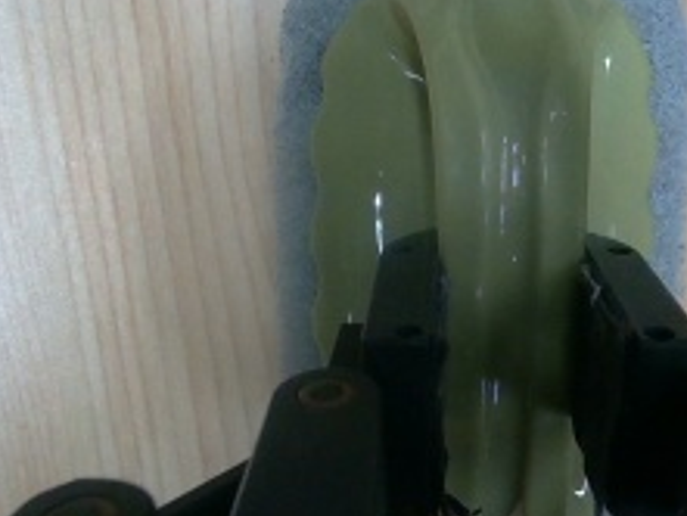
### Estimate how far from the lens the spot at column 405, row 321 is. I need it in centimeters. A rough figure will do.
8 centimetres

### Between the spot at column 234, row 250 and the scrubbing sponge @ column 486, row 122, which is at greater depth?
the spot at column 234, row 250

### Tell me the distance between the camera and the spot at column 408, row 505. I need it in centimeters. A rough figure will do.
8 centimetres

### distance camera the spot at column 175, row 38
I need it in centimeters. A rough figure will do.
17 centimetres

